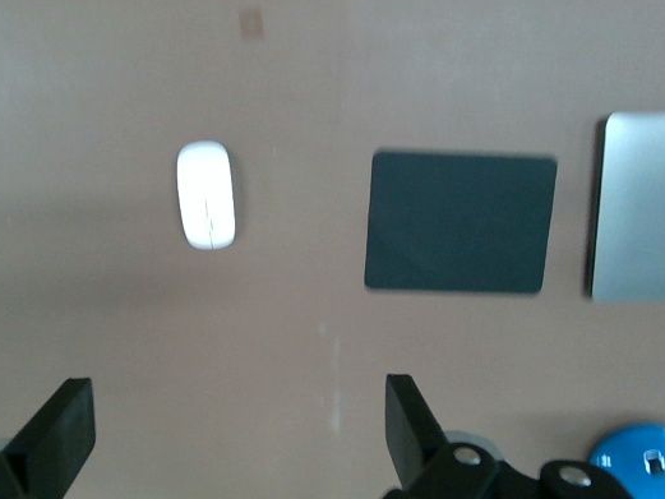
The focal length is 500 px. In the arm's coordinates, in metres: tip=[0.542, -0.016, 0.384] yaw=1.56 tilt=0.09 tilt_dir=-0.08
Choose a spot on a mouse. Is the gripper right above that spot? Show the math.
Mouse: pixel (202, 163)
Where the gripper would land: (266, 192)
Error right in the picture: about -0.068 m
Error up in the picture: about 0.034 m
Picture right, in the arm's axes = (cos(yaw), sin(yaw)) = (cos(1.56), sin(1.56)) = (0.011, 1.000)
Picture up, in the arm's axes = (-sin(yaw), cos(yaw)) = (-1.000, 0.011)
Move = error right * picture right + error up * picture up = -0.068 * (0.011, 1.000) + 0.034 * (-1.000, 0.011) = (-0.035, -0.068) m
New position = tip + move = (0.542, -0.016) + (-0.035, -0.068) = (0.507, -0.084) m
Length of the move = sqrt((-0.035)^2 + (-0.068)^2) = 0.076 m
Lined up (within 0.02 m)? 0.076 >= 0.02, so no
